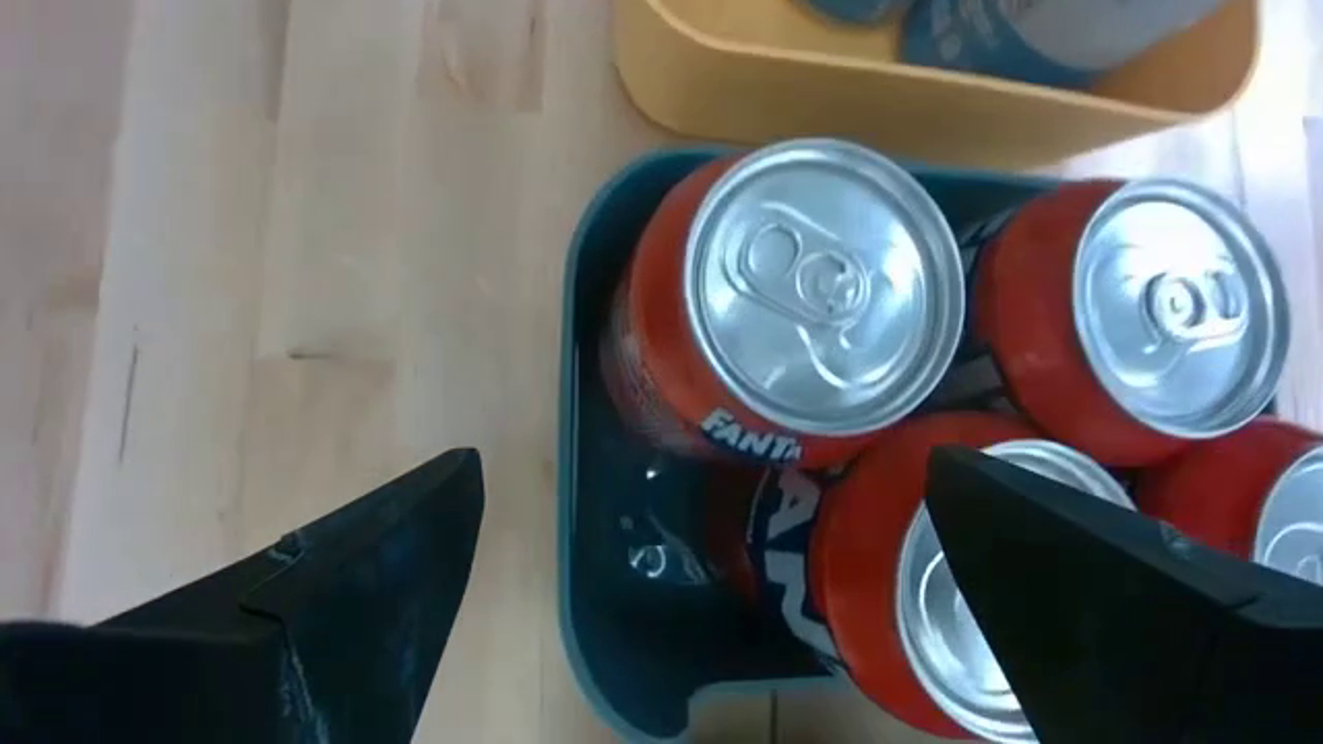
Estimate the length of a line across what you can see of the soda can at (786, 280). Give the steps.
Actual span ≈ 5.9 cm
Edge pixels: (771, 461), (798, 142)
Span in the image = √((798 - 771)² + (461 - 142)²) = 320 px
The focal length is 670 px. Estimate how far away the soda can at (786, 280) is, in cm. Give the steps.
Distance = focal length · actual span / span in the image = 670 · 5.9 / 320 = 12.4 cm
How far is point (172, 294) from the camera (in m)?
0.209
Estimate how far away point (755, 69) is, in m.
0.179
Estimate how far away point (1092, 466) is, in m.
0.125
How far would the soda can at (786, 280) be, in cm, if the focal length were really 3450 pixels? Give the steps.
Distance = focal length · actual span / span in the image = 3450 · 5.9 / 320 = 63.6 cm
